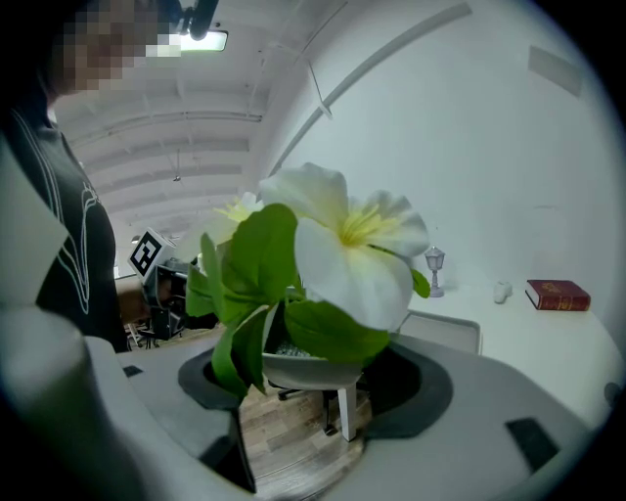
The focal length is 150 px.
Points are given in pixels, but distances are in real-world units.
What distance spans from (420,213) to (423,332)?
1.813 ft

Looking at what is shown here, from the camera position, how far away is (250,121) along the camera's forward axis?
2.029 metres

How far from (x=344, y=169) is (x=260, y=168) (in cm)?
199.3

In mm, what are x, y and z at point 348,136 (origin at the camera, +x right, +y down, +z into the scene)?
(238, -785, 831)

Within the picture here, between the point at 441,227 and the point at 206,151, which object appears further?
the point at 206,151

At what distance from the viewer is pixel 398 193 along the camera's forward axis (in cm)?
67.0

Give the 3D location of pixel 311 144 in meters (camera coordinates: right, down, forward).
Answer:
(-0.017, -0.990, 1.169)

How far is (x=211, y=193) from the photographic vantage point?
4055 millimetres

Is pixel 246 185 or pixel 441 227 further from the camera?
pixel 246 185

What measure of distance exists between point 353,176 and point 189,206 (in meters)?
5.585

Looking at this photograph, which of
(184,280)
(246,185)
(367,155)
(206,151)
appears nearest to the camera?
(184,280)

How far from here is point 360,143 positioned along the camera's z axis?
77.5 centimetres

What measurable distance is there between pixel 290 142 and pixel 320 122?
0.461 m

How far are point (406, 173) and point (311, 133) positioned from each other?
99.6 centimetres

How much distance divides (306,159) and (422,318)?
1.476m

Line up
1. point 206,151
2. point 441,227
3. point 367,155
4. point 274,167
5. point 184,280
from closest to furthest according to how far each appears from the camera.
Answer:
1. point 184,280
2. point 441,227
3. point 367,155
4. point 274,167
5. point 206,151

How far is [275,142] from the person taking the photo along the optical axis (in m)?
1.672

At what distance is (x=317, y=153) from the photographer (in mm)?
1128

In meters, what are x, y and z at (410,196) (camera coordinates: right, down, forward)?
(0.477, -0.278, 0.623)

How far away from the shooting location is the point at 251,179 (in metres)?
2.903

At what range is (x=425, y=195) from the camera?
1.831 feet

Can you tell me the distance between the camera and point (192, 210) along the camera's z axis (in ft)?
13.797

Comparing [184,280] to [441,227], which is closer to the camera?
[184,280]
